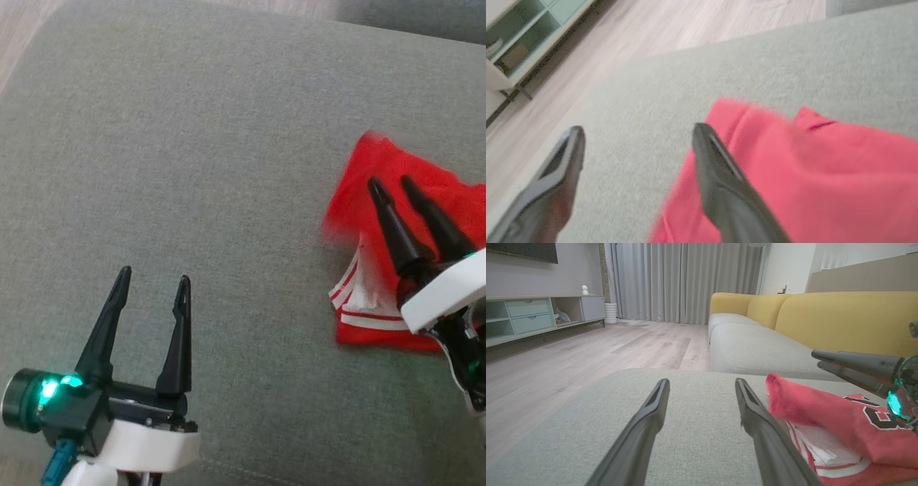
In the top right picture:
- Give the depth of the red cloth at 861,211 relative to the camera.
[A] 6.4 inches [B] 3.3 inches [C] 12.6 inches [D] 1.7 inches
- A
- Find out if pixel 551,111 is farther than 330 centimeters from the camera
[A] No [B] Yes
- A
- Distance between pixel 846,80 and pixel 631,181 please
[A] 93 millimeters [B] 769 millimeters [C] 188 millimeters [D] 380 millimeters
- C
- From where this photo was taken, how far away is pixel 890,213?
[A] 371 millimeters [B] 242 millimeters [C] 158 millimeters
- C
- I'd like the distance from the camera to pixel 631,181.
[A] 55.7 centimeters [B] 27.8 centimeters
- B
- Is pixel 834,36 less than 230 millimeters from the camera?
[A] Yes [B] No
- B
